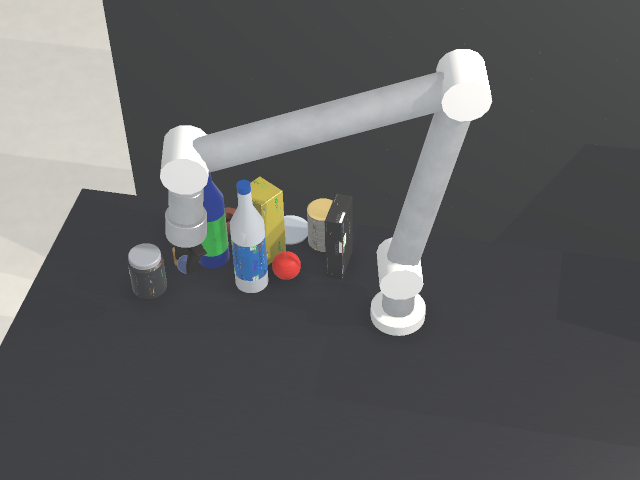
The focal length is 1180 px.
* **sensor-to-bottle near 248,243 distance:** 2.59 metres.
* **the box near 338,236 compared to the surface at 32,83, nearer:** The box near 338,236.
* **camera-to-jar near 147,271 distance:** 2.63 metres.
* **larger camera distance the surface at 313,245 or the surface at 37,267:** The surface at 37,267.
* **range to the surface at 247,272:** 2.66 metres.
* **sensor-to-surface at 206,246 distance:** 2.71 metres.
